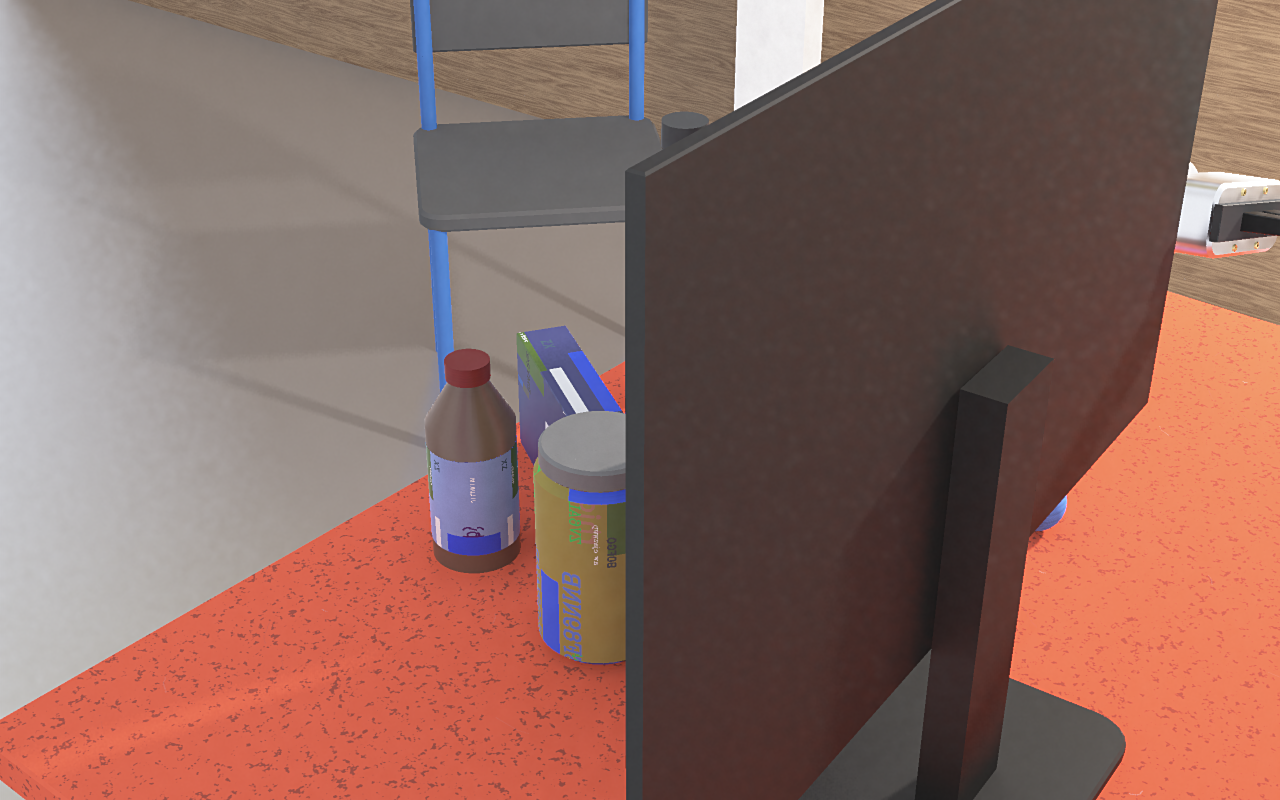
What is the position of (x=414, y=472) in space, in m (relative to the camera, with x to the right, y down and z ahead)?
(-0.390, 0.125, 2.983)

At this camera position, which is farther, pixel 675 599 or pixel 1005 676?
pixel 1005 676

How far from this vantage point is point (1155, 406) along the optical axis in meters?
1.38

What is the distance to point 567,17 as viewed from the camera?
3.07 m

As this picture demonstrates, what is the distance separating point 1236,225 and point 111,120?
3796mm

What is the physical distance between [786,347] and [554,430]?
0.41 m

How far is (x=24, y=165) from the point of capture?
13.673 ft

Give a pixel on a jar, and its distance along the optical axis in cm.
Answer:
[582, 536], 103.8 cm

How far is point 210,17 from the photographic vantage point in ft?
16.74

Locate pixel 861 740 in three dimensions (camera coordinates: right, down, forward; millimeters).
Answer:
(131, 201, 1017)

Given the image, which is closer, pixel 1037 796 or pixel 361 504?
pixel 1037 796

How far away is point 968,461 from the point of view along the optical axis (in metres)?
0.85

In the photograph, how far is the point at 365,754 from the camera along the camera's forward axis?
1.02 meters

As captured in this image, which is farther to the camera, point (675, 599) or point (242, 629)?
point (242, 629)

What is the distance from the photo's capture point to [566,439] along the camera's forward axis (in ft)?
3.45

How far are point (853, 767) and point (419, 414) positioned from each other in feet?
7.31

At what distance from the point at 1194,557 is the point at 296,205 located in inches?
120.46

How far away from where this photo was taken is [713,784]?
730 mm
